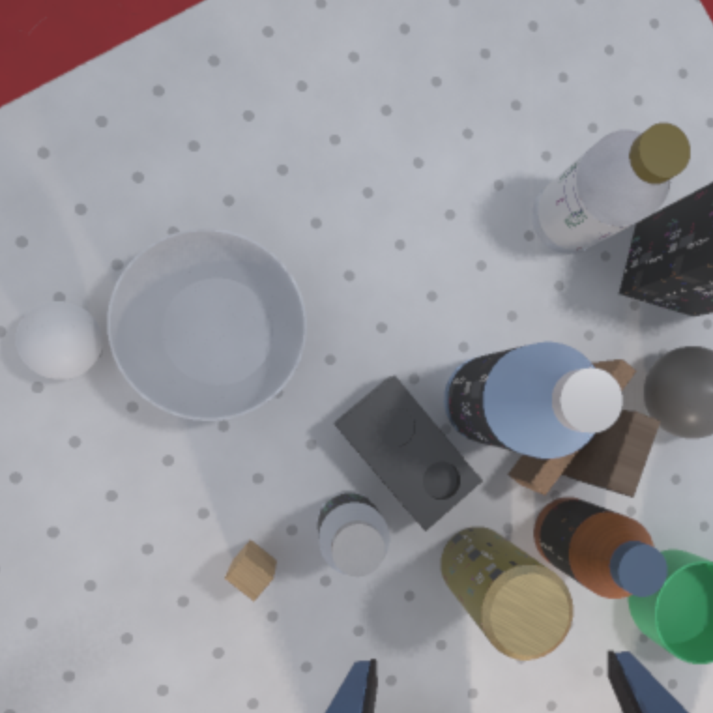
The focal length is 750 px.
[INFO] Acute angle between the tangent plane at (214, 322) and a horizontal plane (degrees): 0 degrees
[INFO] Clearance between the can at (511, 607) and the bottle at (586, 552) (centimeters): 2.0 cm
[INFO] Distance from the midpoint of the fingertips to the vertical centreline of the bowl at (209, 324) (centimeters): 15.0 cm
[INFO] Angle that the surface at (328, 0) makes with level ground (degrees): 0 degrees
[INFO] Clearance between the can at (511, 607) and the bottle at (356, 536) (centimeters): 4.9 cm
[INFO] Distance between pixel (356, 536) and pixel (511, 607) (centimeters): 9.5 cm
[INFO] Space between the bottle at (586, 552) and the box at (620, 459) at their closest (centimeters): 1.2 cm
